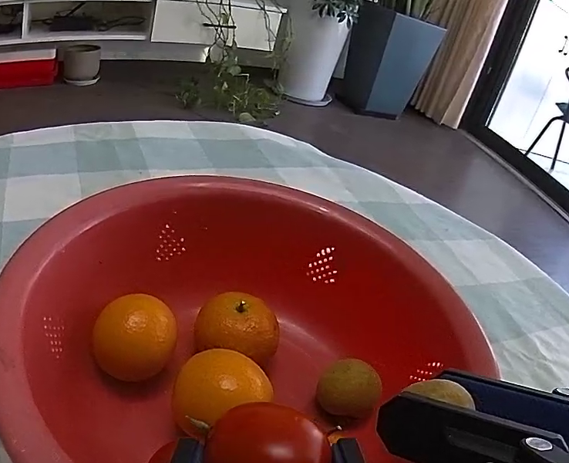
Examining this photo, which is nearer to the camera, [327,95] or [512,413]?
[512,413]

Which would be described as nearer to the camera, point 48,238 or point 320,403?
point 48,238

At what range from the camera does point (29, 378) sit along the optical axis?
125mm

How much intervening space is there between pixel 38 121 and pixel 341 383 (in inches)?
63.25

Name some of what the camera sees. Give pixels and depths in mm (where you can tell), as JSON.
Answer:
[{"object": "yellow-green lemon-like fruit", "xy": [440, 392]}, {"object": "red perforated bowl", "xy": [28, 379], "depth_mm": 122}, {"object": "large red tomato", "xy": [268, 461], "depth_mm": 97}, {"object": "white TV shelf", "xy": [35, 20], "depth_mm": 1656}, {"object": "small green-brown fruit", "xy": [349, 388], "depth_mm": 191}]

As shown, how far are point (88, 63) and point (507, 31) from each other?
211.9cm

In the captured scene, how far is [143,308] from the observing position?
0.608 feet

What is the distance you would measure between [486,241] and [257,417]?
347 mm

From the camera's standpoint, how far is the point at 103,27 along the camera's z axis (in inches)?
68.30

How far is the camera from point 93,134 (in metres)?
0.38

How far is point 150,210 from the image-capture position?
218 millimetres

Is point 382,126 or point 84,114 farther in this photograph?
point 382,126

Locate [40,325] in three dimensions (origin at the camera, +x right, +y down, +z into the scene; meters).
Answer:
(-0.088, 0.031, 0.153)

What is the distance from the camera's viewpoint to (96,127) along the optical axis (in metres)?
0.39

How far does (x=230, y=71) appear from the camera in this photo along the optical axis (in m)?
1.84

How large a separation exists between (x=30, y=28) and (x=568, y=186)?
268.1cm

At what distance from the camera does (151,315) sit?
0.18m

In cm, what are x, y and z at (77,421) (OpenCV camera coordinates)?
(-7.6, 6.6, 15.1)
